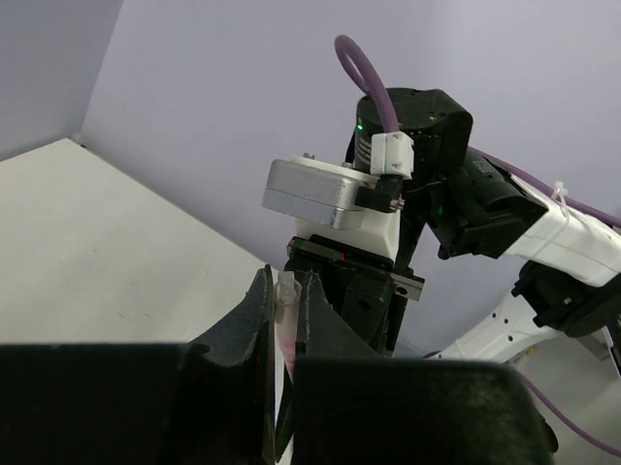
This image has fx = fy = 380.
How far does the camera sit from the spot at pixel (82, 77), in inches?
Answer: Approx. 26 in
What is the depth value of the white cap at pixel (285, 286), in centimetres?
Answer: Approx. 12 cm
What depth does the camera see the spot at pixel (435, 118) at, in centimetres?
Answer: Approx. 22 cm
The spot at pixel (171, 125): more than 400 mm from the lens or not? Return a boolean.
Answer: True
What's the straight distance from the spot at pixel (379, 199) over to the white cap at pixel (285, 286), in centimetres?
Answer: Approx. 6 cm
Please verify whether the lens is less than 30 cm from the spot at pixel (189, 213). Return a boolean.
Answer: False
